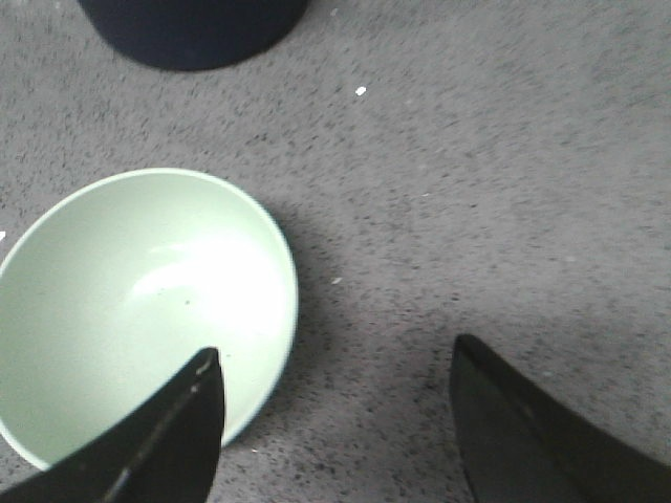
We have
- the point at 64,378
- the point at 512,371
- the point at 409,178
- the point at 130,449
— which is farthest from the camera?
the point at 409,178

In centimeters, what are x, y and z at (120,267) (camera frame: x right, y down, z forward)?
(-11.0, 1.5, 26.9)

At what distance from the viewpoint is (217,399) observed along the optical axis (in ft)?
0.34

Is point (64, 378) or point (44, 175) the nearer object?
point (64, 378)

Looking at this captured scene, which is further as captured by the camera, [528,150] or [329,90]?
[329,90]

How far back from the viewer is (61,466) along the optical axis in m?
0.07

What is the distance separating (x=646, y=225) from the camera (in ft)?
0.90

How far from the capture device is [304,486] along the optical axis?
0.23m

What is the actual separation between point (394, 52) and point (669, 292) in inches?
8.30

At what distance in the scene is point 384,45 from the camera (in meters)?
0.34

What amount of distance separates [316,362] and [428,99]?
0.572ft

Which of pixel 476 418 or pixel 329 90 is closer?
pixel 476 418

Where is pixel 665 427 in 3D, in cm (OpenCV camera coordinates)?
(14.8, 8.4, 23.2)

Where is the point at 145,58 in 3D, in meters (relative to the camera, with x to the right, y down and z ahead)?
(-0.120, -0.116, 0.334)

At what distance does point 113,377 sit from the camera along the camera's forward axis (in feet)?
0.85

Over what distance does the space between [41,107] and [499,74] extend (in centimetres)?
29.5

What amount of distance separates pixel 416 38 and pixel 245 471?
0.28 m

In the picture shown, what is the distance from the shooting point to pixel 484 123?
0.31 metres

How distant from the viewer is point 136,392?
0.25 m

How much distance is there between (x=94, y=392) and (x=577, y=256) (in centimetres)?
25.2

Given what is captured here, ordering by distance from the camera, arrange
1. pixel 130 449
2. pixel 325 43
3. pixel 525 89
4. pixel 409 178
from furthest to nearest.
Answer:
pixel 325 43 > pixel 525 89 > pixel 409 178 > pixel 130 449

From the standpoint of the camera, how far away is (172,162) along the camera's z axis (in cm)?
31.3

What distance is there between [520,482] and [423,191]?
224 mm
